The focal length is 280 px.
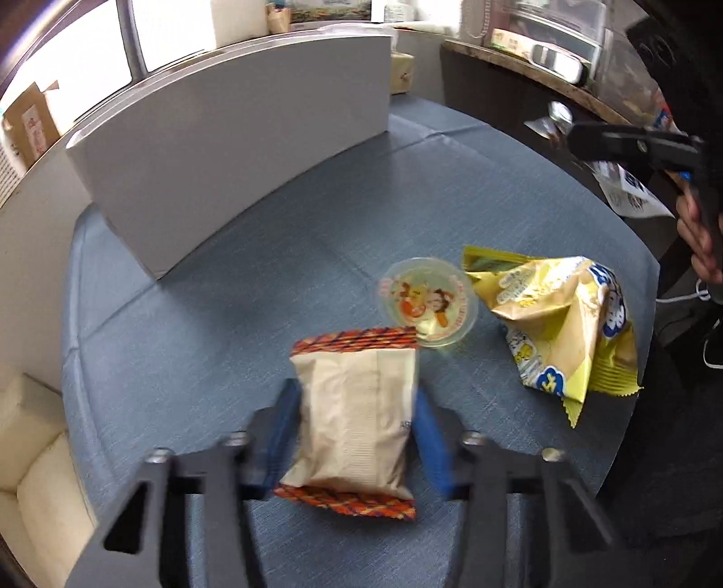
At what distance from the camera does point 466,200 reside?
7.92 inches

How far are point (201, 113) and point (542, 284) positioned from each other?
0.689ft

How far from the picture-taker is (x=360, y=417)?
10.4 cm

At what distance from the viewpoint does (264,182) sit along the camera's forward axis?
193 millimetres

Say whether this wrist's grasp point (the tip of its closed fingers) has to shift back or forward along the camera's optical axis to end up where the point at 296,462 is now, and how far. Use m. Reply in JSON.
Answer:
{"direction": "back", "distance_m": 0.028}

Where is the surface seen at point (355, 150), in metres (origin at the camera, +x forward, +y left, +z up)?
(0.241, 0.001, 0.161)

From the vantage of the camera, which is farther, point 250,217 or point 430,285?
point 250,217

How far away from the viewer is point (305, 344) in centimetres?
13.0

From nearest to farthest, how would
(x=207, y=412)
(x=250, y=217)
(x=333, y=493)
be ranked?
(x=333, y=493)
(x=207, y=412)
(x=250, y=217)

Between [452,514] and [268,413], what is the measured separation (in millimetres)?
94

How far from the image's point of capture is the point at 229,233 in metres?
0.183

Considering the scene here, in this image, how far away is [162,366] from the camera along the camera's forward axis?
13.2 cm

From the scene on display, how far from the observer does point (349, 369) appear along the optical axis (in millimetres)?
114

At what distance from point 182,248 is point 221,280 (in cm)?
4.7

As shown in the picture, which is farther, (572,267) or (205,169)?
(205,169)

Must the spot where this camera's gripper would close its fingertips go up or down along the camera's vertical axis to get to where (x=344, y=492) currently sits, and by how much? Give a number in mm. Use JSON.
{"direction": "down", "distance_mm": 39}

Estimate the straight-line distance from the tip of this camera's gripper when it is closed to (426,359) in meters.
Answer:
0.038

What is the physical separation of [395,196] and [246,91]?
0.448 feet

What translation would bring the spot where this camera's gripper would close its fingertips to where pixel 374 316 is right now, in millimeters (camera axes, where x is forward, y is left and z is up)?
(18, -10, 33)

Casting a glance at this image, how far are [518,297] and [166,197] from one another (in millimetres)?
208

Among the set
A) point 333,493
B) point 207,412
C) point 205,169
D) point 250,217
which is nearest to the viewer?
point 333,493

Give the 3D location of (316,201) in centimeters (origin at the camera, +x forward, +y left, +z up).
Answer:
(19.8, 3.0, 8.5)

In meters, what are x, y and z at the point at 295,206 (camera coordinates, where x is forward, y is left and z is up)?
(0.195, 0.046, 0.080)

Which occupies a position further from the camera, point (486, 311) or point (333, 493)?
point (486, 311)

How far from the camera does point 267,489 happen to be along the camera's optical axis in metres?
0.064

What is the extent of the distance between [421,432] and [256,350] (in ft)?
0.301

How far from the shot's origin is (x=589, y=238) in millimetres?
187
